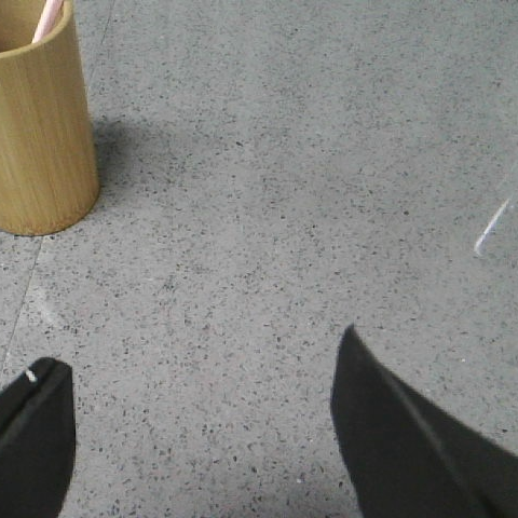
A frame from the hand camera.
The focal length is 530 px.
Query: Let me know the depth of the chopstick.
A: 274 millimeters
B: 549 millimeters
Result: A
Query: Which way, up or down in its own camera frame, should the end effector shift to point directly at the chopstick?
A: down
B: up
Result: B
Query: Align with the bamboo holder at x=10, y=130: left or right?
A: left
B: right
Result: A
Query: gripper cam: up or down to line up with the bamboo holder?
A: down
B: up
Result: B
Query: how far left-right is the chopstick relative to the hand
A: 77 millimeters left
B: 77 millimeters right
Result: A
